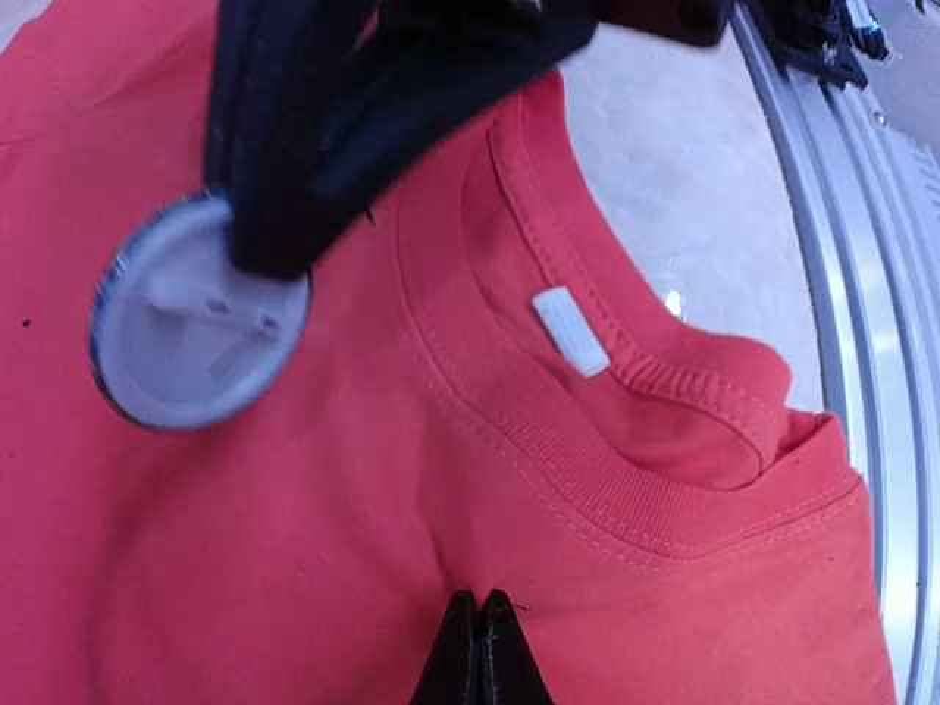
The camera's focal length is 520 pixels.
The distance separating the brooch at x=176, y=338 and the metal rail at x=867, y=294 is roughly 23 cm.
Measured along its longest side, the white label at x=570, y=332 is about 3 cm.
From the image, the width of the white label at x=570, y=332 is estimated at 1 cm.
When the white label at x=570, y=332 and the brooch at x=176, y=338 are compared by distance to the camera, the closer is the brooch.
